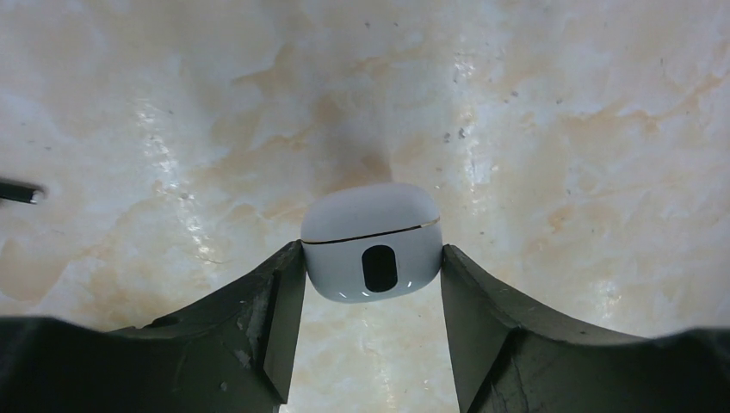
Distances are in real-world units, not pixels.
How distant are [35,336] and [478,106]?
161mm

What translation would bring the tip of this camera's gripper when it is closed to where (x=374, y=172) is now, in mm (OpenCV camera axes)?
(2, -35, 21)

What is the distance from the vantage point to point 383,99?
0.157 meters

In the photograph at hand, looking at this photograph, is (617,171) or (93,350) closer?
(93,350)

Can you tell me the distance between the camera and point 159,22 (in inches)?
5.34

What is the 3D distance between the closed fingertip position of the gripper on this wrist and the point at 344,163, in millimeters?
44

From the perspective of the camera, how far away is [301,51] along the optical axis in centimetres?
14.5

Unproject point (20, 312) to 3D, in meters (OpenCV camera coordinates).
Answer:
(-0.168, 0.051, 0.177)

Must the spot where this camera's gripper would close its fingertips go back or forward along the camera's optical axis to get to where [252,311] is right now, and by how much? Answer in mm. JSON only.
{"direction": "back", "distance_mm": 65}

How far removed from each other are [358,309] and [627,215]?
0.500 feet

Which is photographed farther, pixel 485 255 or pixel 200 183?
pixel 485 255

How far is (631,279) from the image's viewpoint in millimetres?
216

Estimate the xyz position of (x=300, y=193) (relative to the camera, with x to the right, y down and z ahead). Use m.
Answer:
(-0.032, -0.006, 0.169)

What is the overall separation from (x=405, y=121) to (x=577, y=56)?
0.079 metres

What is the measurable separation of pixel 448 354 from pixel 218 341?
0.609 ft

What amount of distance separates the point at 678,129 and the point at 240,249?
8.68 inches

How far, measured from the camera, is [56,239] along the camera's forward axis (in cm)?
16.4

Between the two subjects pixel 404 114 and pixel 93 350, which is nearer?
pixel 93 350

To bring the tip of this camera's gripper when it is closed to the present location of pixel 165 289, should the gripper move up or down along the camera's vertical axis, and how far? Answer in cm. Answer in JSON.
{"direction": "down", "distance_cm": 2.1}

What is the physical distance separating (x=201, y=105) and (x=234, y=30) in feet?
0.106

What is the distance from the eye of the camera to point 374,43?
0.148 m

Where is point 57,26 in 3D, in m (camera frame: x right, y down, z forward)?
(-0.113, -0.065, 0.132)

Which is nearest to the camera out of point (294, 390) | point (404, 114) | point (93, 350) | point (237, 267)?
point (93, 350)

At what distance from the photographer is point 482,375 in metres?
0.091

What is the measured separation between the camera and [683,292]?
0.742 ft

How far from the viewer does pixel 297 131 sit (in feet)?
0.518

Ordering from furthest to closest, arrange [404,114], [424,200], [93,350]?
[404,114] > [424,200] > [93,350]
